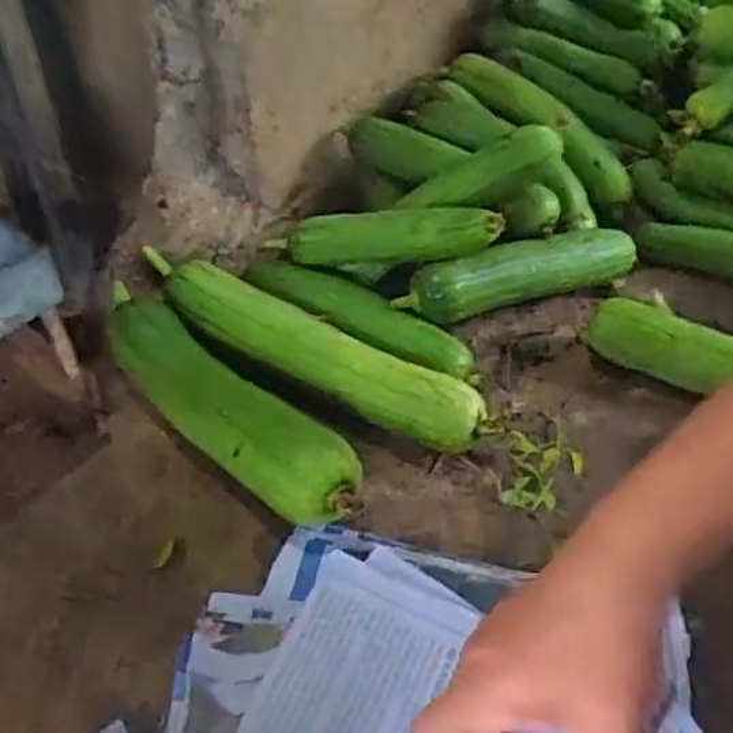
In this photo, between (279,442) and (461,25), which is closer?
(279,442)

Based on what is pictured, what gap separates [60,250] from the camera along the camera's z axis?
74.2 cm

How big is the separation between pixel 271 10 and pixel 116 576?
52.2 cm

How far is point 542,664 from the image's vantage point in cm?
29.3

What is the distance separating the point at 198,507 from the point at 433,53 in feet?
2.39

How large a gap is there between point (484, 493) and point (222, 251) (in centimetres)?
37.7

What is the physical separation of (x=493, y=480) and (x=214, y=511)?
22.8cm

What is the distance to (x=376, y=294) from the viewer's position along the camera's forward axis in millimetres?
725

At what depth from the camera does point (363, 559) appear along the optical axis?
1.910 ft

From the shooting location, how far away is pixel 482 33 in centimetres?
101.9

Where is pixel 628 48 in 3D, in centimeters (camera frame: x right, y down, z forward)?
(34.2, -41.4, 100.5)

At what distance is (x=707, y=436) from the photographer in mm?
313

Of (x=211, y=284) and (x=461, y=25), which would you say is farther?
(x=461, y=25)

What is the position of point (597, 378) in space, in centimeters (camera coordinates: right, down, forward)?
(22.4, 1.1, 74.6)

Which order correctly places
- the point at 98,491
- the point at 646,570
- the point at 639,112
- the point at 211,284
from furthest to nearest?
1. the point at 639,112
2. the point at 211,284
3. the point at 98,491
4. the point at 646,570

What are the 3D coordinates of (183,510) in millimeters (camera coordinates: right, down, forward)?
(-145, 114, 610)

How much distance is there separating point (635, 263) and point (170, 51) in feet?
1.69

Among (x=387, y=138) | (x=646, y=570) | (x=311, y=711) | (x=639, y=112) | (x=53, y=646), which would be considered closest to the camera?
(x=646, y=570)

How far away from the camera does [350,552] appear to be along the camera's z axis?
585 millimetres

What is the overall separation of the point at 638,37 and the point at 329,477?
76.2 cm

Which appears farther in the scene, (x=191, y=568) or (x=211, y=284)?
(x=211, y=284)

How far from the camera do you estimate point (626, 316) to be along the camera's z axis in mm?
694

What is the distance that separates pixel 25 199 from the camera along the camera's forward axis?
685 mm
